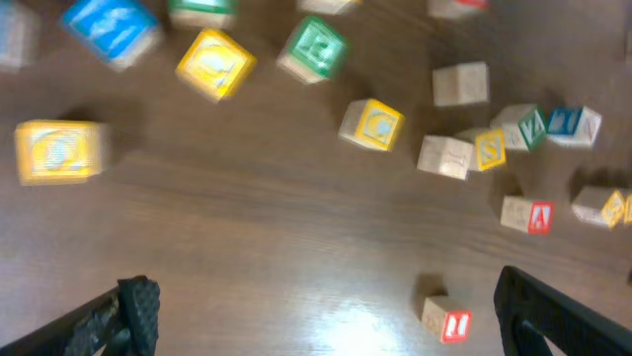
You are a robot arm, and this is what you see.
Input: To keep a tool well away from the cube at (459, 80), on which side of the block at (314, 52) should it wait, right or left in the image?
Output: left
Input: On the horizontal interval spanning the centers of the cube at (459, 80) and the block at (314, 52), which end, right or left, is the block at (314, 52) at?
Output: left
